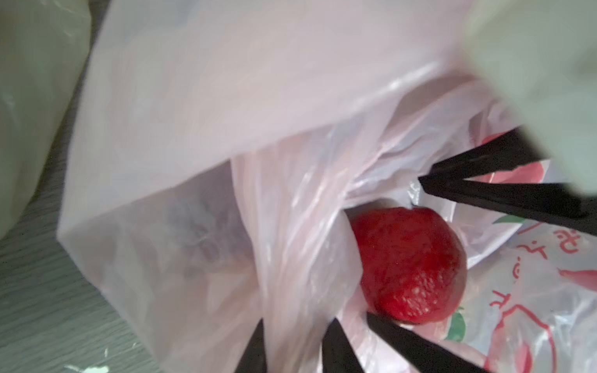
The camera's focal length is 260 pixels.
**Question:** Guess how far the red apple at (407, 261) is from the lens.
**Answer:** 10.5cm

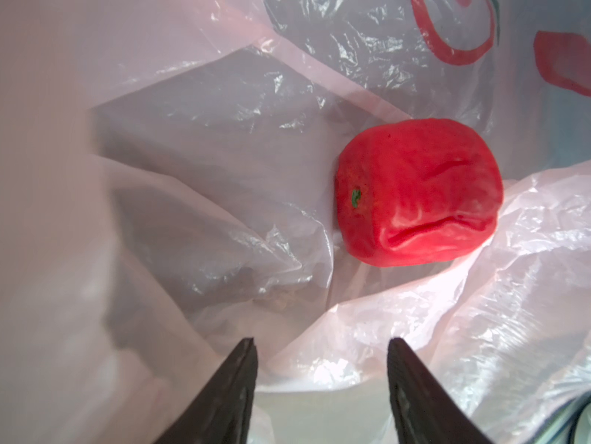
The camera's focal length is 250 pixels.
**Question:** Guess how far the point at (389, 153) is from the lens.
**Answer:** 8.9cm

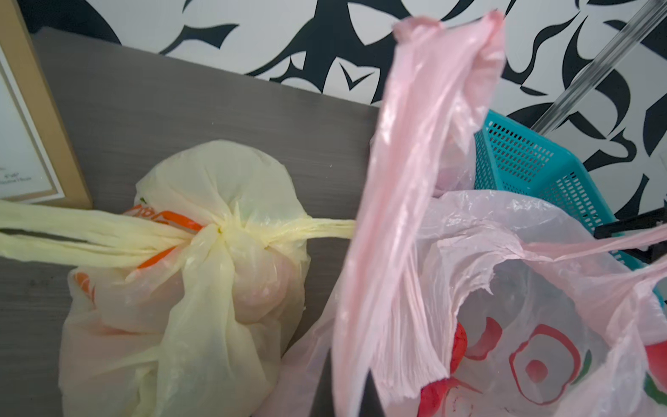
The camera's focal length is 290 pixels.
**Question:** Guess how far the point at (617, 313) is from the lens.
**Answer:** 15.7cm

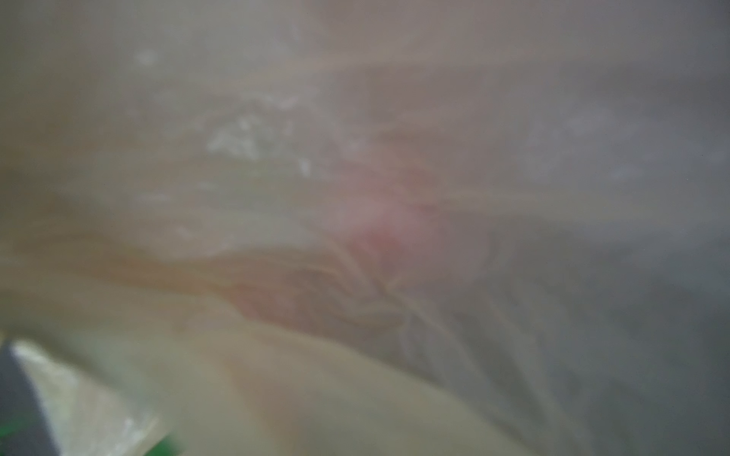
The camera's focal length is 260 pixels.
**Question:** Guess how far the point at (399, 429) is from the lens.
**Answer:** 6.4cm

